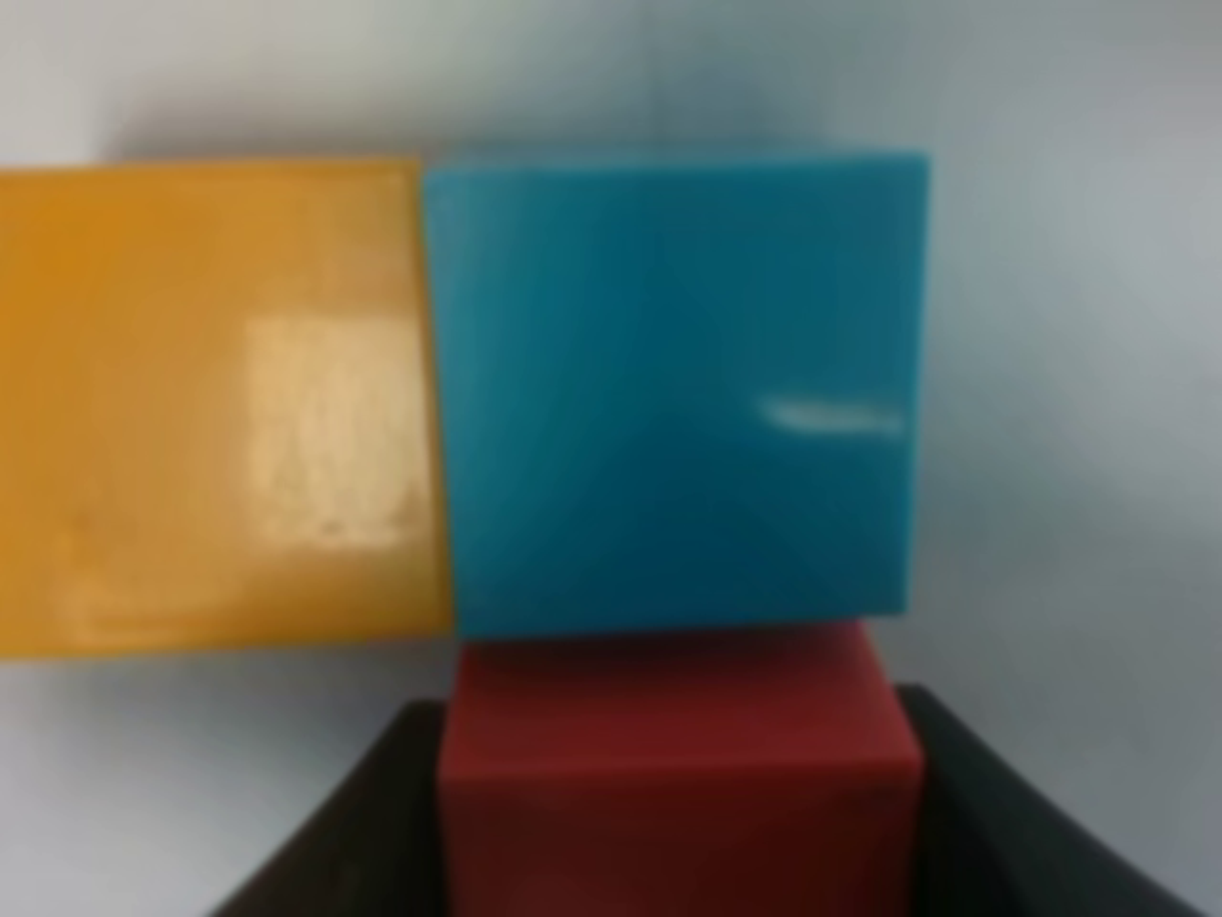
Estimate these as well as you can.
- Assuming the red block at (608, 820) stays put, should the light blue block at (676, 344) be carried down or up in the picture to reach it?
[A] down [B] up
- A
- Is the gripper opening of 7cm too narrow to fit around the light blue block at (676, 344)?
[A] Yes [B] No
- B
- To bring the light blue block at (676, 344) to the orange block at (222, 472), is the motion to the right or to the left in the image?
[A] left [B] right
- A
- Imagine someone sliding the red block at (608, 820) over to the orange block at (222, 472). Right or left, in the image?
[A] right [B] left
- B
- Relative to where the red block at (608, 820) is in the frame, is the orange block at (222, 472) up or down?
[A] down [B] up
- B
